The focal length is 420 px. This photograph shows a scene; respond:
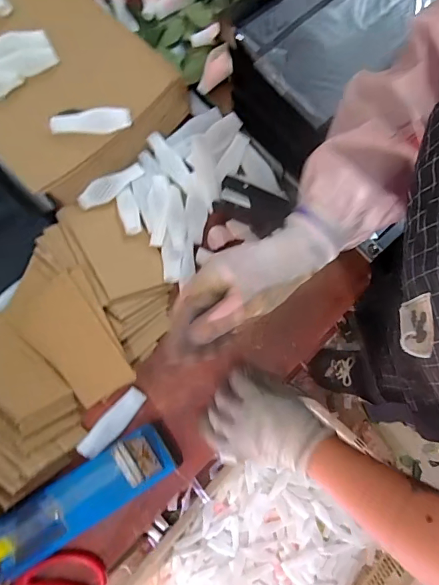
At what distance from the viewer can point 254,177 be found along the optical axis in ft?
1.872

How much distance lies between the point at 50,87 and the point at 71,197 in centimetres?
13.1

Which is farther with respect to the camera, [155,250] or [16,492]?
[155,250]

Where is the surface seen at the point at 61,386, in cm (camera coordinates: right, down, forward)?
(-17.1, 11.0, 51.2)

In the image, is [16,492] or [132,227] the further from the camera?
[132,227]

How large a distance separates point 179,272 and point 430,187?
0.320 metres

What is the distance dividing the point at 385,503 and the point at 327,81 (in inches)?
15.89

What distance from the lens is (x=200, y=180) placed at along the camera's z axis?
1.821 feet

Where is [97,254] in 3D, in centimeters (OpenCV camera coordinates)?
(-13.2, -4.0, 52.5)

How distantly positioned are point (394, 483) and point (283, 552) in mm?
827

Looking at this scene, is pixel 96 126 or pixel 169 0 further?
pixel 169 0

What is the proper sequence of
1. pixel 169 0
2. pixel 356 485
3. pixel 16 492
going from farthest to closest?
pixel 169 0
pixel 16 492
pixel 356 485

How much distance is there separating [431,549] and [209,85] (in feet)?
1.909

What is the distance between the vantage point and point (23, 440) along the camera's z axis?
458mm

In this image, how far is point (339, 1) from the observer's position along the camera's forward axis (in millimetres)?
434

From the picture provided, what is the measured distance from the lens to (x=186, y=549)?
111.8 cm

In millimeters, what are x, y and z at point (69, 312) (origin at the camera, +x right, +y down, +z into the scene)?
(-155, 25, 497)

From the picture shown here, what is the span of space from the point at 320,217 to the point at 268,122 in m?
0.205

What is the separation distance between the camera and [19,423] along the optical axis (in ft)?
1.510

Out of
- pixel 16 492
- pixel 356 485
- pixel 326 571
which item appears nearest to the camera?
pixel 356 485

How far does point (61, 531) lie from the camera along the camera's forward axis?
0.461m

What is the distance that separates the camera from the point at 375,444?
117.9 cm

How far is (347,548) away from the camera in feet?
3.341
